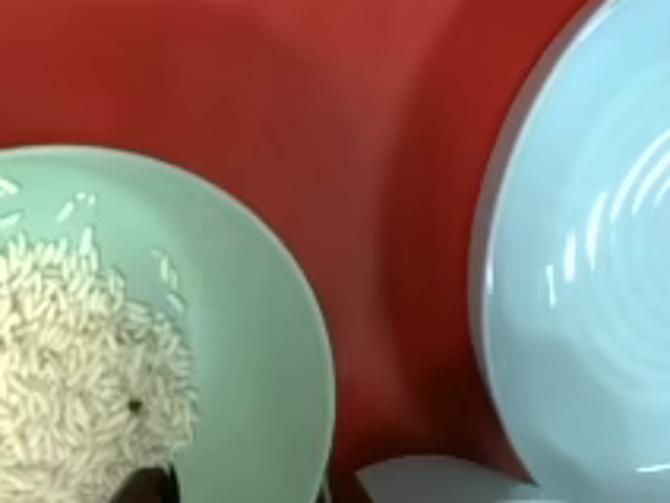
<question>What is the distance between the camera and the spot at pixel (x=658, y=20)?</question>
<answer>283mm</answer>
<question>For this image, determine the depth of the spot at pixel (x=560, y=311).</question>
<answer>301mm</answer>
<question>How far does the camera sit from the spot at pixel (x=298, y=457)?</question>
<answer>225mm</answer>
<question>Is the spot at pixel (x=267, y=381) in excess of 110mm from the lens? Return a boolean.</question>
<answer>true</answer>
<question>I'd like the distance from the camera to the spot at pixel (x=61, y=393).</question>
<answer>227mm</answer>
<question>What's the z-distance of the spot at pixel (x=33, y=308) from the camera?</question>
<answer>223mm</answer>
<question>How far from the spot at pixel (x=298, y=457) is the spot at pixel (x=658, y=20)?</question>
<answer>155mm</answer>
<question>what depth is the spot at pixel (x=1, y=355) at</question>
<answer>220mm</answer>
